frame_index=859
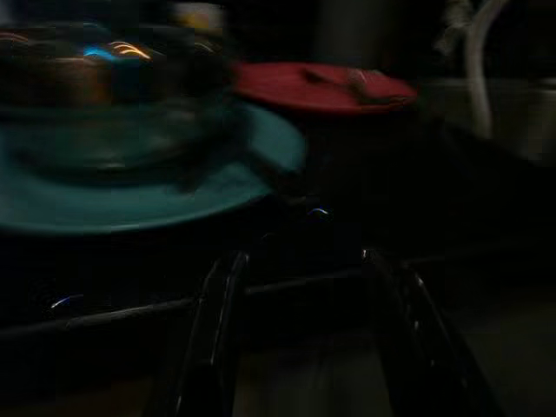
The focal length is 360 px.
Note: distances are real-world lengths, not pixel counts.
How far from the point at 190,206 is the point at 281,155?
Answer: My estimate is 7.5 centimetres.
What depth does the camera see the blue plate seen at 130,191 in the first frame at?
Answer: Approximately 21.2 centimetres.
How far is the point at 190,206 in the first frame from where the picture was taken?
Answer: Maybe 19.5 centimetres.
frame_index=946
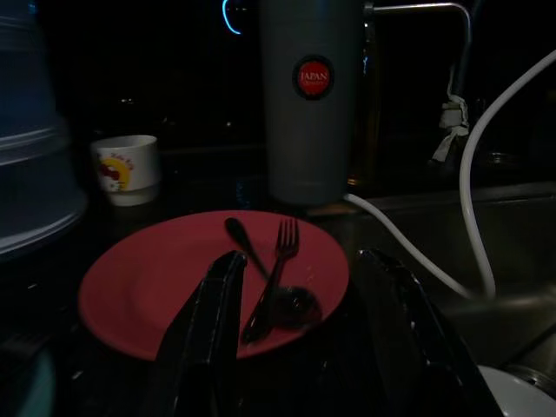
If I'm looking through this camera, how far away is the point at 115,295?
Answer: 27.6 centimetres.
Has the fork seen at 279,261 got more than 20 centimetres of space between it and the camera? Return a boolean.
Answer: True
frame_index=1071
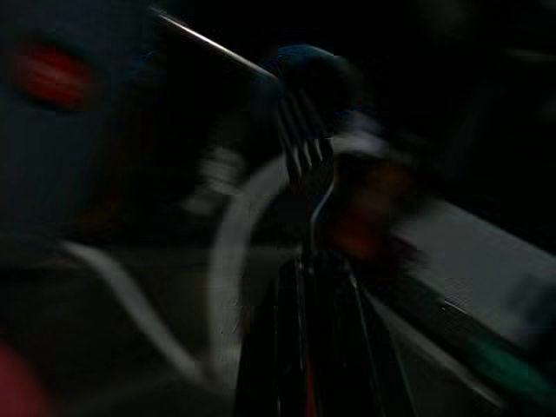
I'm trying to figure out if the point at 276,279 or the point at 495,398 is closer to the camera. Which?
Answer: The nearer one is the point at 276,279.
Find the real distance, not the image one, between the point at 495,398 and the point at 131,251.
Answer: Close to 54.3 centimetres.
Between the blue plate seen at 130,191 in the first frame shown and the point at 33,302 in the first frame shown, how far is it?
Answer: About 8.4 centimetres apart.
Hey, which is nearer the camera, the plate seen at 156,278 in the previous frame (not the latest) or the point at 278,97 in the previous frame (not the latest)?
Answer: The plate seen at 156,278 in the previous frame (not the latest), by the look of it.
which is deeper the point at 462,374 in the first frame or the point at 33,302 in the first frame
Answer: The point at 33,302 in the first frame.
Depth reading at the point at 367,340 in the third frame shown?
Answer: Around 7.2 centimetres.
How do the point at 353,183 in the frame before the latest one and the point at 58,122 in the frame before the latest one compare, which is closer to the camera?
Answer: Pretty sure it's the point at 58,122 in the frame before the latest one.
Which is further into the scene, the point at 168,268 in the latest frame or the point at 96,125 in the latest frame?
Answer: It's the point at 168,268 in the latest frame.
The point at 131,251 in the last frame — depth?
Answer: 40.3 centimetres or so.
